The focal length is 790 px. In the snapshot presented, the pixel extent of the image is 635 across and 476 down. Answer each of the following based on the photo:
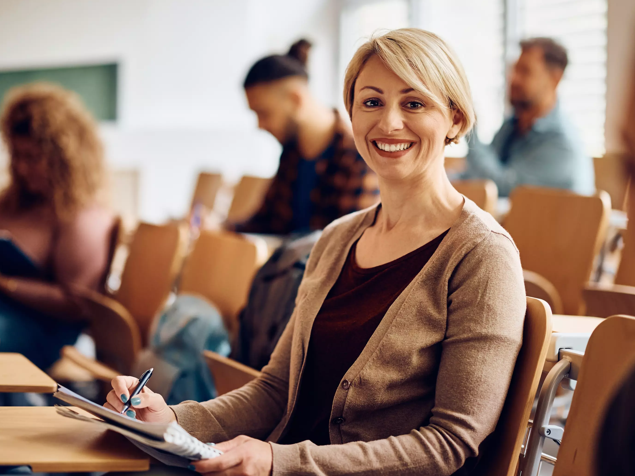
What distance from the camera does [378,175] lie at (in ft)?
5.02

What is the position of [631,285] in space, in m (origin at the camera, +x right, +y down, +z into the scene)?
(1.11, 0.17, 2.81)

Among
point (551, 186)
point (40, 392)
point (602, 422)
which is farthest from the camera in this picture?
point (551, 186)

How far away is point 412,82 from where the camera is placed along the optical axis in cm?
143

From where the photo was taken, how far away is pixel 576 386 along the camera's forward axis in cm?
128

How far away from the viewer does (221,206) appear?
654cm

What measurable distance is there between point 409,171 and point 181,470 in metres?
0.66

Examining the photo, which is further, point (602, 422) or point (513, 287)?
point (513, 287)

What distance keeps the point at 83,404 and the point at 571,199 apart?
228 centimetres

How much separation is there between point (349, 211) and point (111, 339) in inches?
40.1

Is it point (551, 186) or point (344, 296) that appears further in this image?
point (551, 186)

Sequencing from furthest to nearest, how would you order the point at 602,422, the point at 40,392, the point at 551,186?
the point at 551,186
the point at 40,392
the point at 602,422

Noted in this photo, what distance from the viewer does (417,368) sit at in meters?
1.32

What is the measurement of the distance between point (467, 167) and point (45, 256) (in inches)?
86.2

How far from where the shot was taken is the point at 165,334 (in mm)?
2476

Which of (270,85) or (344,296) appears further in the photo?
(270,85)

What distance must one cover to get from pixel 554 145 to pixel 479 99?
317cm

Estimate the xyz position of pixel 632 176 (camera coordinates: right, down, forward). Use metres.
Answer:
(0.24, -0.05, 0.61)

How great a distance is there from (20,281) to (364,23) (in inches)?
236

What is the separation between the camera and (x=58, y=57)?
7114mm

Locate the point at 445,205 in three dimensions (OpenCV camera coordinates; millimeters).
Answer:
(238, -60, 1467)

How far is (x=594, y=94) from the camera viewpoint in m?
5.76

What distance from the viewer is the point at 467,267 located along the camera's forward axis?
4.30 feet
